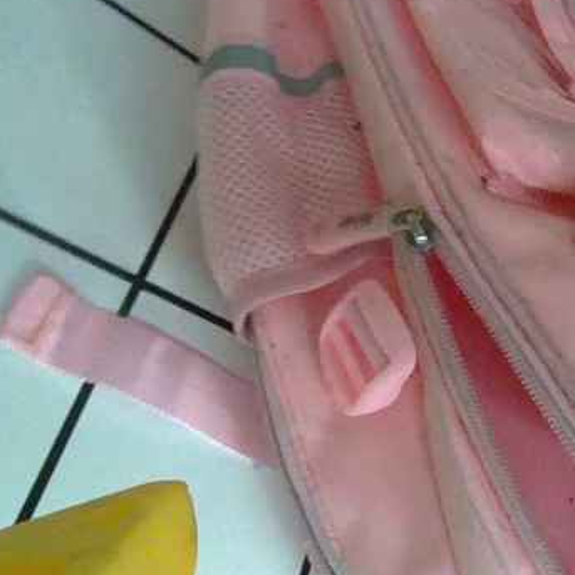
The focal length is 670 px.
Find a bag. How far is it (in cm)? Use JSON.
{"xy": [523, 285], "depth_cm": 18.3}
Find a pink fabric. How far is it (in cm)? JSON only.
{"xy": [124, 354], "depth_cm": 23.1}
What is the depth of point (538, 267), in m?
0.189
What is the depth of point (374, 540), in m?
0.201
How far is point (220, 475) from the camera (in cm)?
23.9
